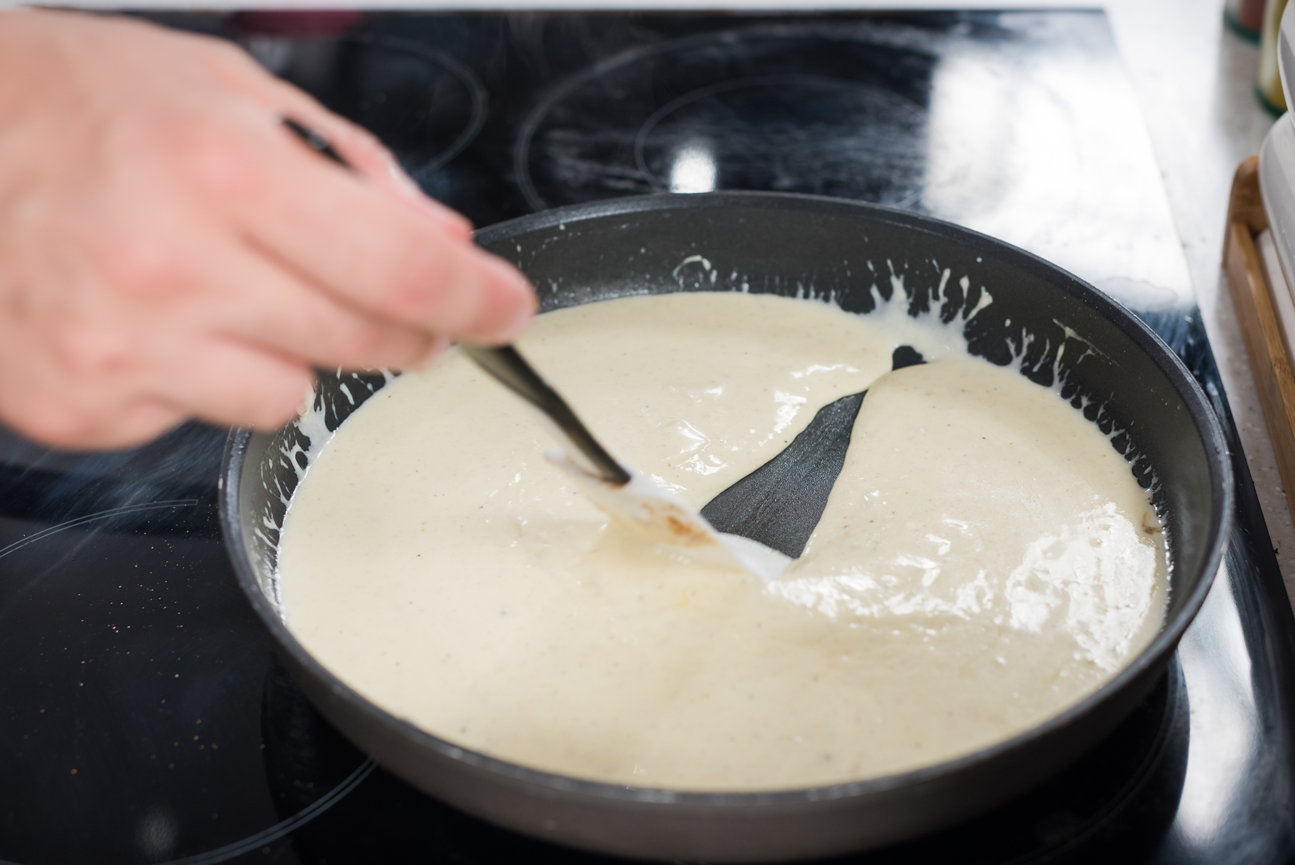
Estimate, in the real 3D scene, the distance from the spatula handle at [504, 358] to the creamy white sauce at [680, 643]. A rough figure will do.

Approx. 11cm.

I want to know how far the surface at [1122, 490] is from the surface at [974, 269]. A rough figure will do.

Approx. 9cm.

Depth to the spatula handle at [504, 358], please. A rough figure will do.

Approx. 40cm.

